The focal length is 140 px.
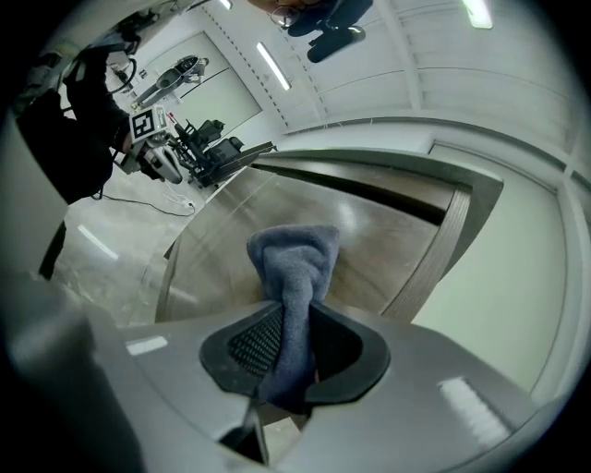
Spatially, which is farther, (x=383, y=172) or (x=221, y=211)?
(x=221, y=211)

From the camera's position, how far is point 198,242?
345mm

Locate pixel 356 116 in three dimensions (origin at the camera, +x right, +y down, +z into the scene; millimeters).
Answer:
(894, -1819, 1689)

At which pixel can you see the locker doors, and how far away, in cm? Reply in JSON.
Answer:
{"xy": [379, 248], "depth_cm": 10.9}

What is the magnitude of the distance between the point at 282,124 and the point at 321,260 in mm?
4623

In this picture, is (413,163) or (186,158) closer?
(413,163)

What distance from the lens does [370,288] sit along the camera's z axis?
101mm

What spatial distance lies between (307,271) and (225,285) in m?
0.139

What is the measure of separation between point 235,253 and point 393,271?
0.214 metres

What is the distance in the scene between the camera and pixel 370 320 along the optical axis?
0.220ft

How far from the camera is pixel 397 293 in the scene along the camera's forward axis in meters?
0.082

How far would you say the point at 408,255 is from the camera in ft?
0.303

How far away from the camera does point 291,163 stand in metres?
0.334

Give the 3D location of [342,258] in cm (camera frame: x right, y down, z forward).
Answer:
(4.0, 2.3, 12.5)

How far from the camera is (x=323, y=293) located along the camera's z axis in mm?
108

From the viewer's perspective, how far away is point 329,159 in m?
0.252

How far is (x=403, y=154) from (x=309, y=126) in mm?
3431

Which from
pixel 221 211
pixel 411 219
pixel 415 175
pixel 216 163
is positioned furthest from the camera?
pixel 216 163
